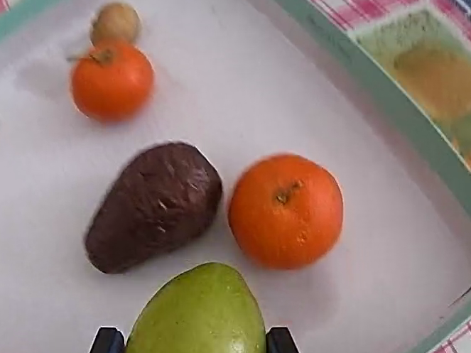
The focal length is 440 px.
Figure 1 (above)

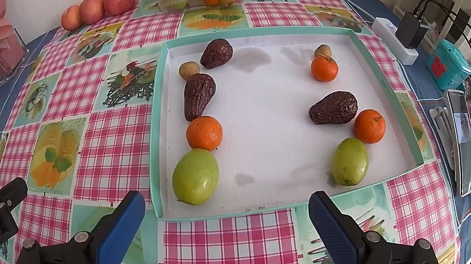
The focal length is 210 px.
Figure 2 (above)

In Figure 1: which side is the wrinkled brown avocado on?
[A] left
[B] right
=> [A]
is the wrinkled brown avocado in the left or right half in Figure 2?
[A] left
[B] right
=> [B]
